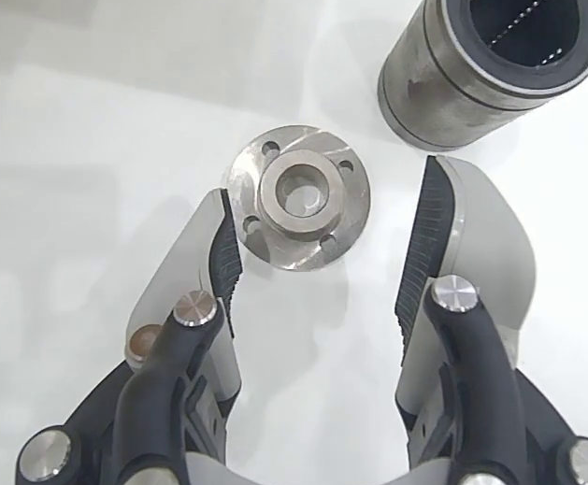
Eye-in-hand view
Operator: What distance separates the surface at (576, 413) from the camera? Tell me briefly.
Robot: The camera is 19.2 cm from the surface at (576, 413).
Operator: If you stretched a string from the surface at (328, 276) straight to the surface at (337, 473), how long would it be? Tell me briefly.
Robot: Best guess: 7.2 cm.
Operator: the depth at the surface at (337, 473)? Tell me briefly.
Robot: About 18.7 cm.
Operator: how far apart the surface at (576, 413) and the surface at (92, 70)
Tell me briefly.
Robot: Roughly 24.1 cm in a straight line.
Operator: Tell me the distance between the camera and the surface at (251, 29). Tell me briefly.
Robot: Roughly 18.1 cm.
Operator: Estimate depth: the surface at (328, 276). Tell me briefly.
Robot: Estimated at 18.6 cm.
Operator: Find the real distance, not the image one, between the surface at (251, 29) and the surface at (287, 46). Tell me briefly.
Robot: That's roughly 1.6 cm.
